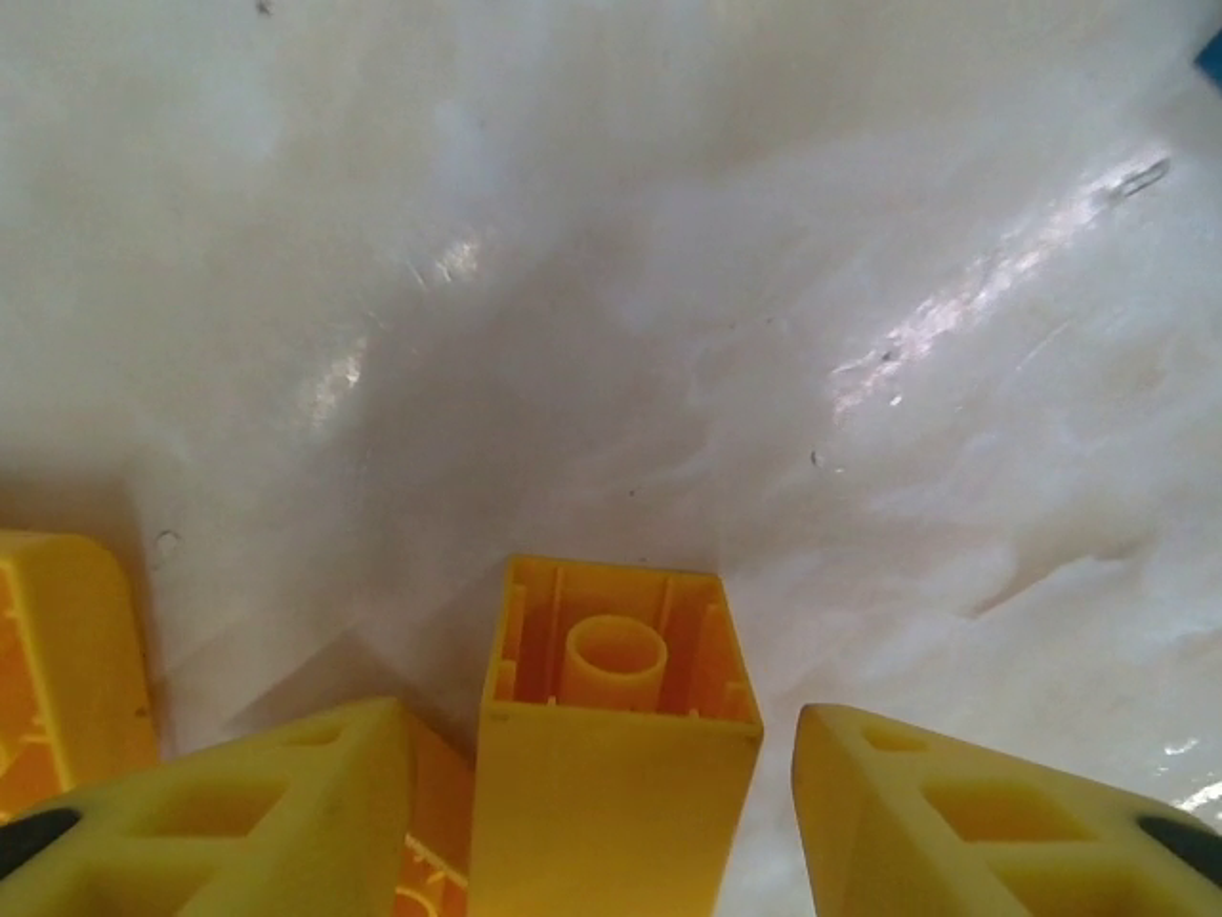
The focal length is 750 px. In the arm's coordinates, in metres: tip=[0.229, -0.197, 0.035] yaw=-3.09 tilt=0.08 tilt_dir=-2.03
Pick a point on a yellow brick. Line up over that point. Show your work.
Yellow brick: at (611, 765)
Where the gripper would land: (604, 739)
Error right in the image ≈ 0.000 m
Error up in the image ≈ 0.006 m (as if seen from straight overhead; perspective puts the point's pixel below the landing spot)
Image right, in the arm's axes = (cos(yaw), sin(yaw)) = (cos(-3.09), sin(-3.09)) = (-0.999, -0.052)
Image up, in the arm's axes = (-sin(yaw), cos(yaw)) = (0.052, -0.999)
Move = error right · image right + error up · image up = 0.000 · (-0.999, -0.052) + 0.006 · (0.052, -0.999) = (0.000, -0.006) m
New position = tip + move = (0.229, -0.197) + (0.000, -0.006) = (0.229, -0.203) m
Distance to move = √(0.000² + (-0.006)²) = 0.006 m
Lined up already (within 0.02 m)? 0.006 < 0.02, so yes
